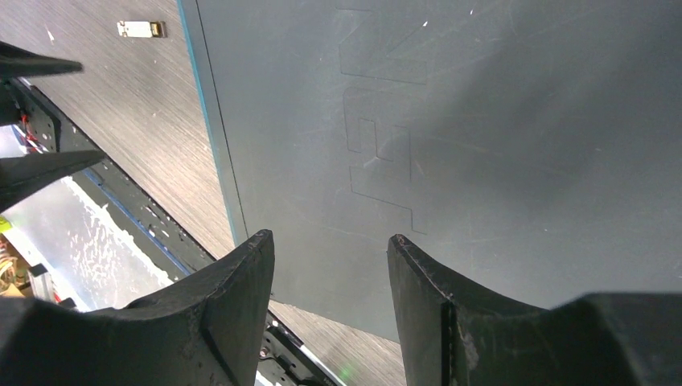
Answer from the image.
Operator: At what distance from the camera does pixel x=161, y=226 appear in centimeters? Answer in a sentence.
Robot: The camera's distance to pixel x=161, y=226 comes out to 44 cm.
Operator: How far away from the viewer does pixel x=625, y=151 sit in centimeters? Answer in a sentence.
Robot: Pixel x=625, y=151 lies at roughly 14 cm from the camera.
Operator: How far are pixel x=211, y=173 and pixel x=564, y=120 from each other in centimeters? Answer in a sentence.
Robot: Going straight from pixel x=211, y=173 to pixel x=564, y=120 covers 30 cm.
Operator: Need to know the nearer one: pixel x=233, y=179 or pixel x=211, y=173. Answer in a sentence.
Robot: Of pixel x=211, y=173 and pixel x=233, y=179, the one nearer the lens is pixel x=233, y=179.
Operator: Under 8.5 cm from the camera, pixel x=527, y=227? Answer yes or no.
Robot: No
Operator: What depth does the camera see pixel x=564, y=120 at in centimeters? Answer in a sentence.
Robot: From the lens, pixel x=564, y=120 is about 14 cm away.
